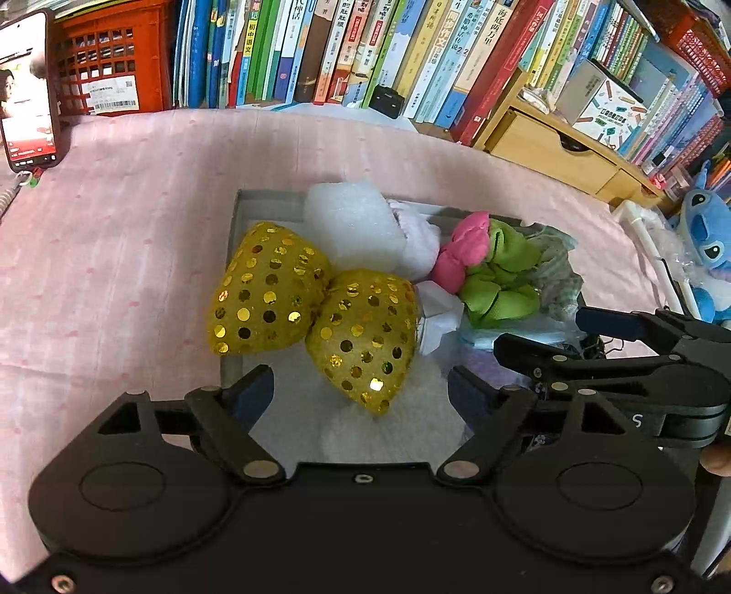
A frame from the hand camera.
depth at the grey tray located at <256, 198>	22 centimeters
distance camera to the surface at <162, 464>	5 centimeters
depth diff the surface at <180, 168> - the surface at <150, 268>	5 centimeters
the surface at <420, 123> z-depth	40 centimeters
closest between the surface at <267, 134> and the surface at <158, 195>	The surface at <158, 195>
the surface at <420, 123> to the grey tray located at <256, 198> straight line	27 centimeters
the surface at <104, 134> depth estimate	24 centimeters
